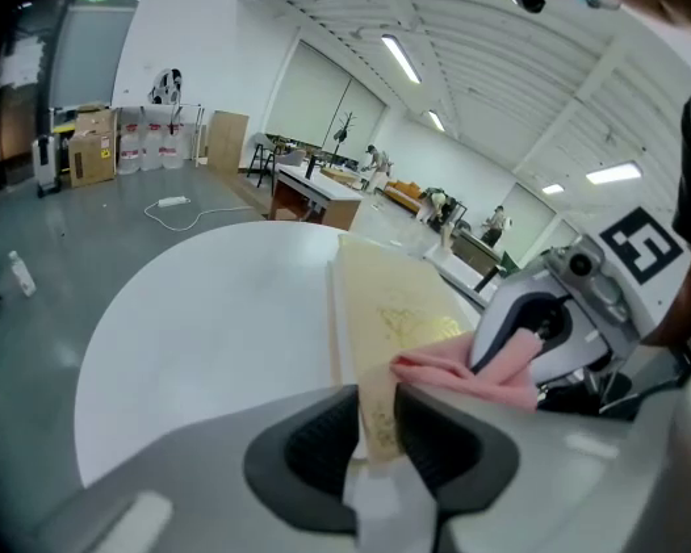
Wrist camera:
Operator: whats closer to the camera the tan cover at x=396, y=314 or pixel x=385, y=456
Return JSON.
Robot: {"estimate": "pixel x=385, y=456"}
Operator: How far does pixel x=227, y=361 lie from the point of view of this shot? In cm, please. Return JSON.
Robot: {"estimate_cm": 13.6}
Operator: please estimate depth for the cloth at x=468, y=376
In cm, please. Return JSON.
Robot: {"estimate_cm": 9.6}
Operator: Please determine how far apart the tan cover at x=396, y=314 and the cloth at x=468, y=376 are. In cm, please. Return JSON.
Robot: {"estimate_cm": 7.3}
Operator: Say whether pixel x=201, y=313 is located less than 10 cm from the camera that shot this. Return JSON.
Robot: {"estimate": false}
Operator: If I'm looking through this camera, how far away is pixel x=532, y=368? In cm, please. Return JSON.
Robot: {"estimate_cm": 8.7}
